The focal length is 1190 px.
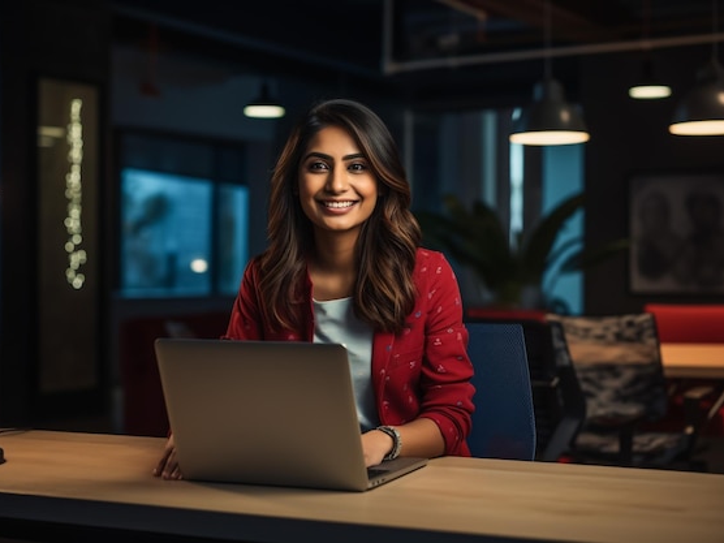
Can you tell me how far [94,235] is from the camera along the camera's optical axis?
8777mm

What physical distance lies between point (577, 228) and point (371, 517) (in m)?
10.3

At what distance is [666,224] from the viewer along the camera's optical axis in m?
9.45

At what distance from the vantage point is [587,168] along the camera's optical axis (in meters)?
9.78

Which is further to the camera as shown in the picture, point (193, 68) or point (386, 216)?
point (193, 68)

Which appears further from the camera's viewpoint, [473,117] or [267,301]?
[473,117]

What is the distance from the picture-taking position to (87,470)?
6.43 feet

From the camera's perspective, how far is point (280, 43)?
1079 centimetres

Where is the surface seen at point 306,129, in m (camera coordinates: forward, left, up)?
(2.39, 0.11, 0.29)

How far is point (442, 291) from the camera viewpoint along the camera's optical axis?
2428 mm

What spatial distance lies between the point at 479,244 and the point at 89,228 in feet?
10.9

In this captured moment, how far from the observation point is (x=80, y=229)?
8.67 meters

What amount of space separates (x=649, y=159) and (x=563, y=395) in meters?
5.20

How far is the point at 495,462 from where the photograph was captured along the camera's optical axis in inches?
79.8

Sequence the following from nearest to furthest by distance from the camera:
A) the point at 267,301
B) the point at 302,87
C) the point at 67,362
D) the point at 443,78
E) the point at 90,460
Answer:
the point at 90,460
the point at 267,301
the point at 67,362
the point at 443,78
the point at 302,87

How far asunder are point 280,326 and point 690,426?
274cm

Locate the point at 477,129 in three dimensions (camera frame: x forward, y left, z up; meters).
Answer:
(12.14, -1.18, 1.45)

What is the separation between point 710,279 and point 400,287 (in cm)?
737

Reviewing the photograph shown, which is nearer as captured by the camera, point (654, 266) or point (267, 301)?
point (267, 301)

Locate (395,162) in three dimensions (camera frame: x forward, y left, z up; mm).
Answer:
(2393, -67, 220)

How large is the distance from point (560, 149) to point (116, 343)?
471 cm

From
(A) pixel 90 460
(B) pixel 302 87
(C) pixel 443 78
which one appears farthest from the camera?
(B) pixel 302 87

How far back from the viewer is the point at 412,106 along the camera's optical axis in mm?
11845
